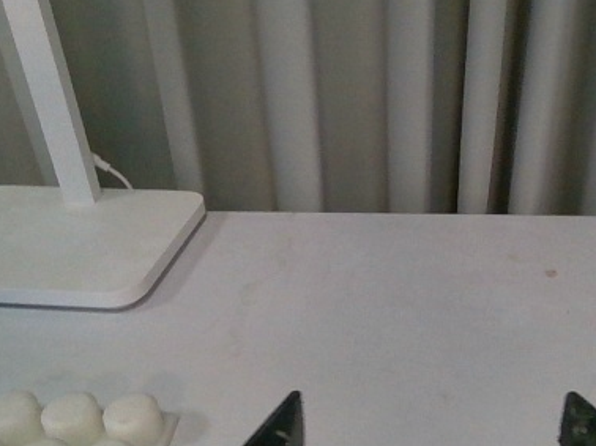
> Which one is deeper in the image, the spot at x=540, y=312 or the spot at x=44, y=104?
[a] the spot at x=44, y=104
[b] the spot at x=540, y=312
a
> Can you tell how far the spot at x=62, y=194 is from the camera?
[a] 55.9 centimetres
[b] 29.0 centimetres
a
> Give me the range from the camera to the spot at x=546, y=153.
[a] 30.7 centimetres
[b] 88.4 centimetres
[c] 52.1 centimetres
[d] 150.2 centimetres
c
> As seen in the photo, which lies farther from the camera: the spot at x=388, y=416 or the spot at x=459, y=18?
[a] the spot at x=388, y=416
[b] the spot at x=459, y=18
b
> How much distance separates the camera from the spot at x=79, y=180?
[a] 54.9 centimetres
[b] 34.7 centimetres
a
> I'd like to know the distance between the spot at x=546, y=153 and the spot at x=62, y=194.
[a] 9.5 centimetres
[b] 19.8 centimetres
[c] 86.1 centimetres
[d] 41.3 centimetres
d
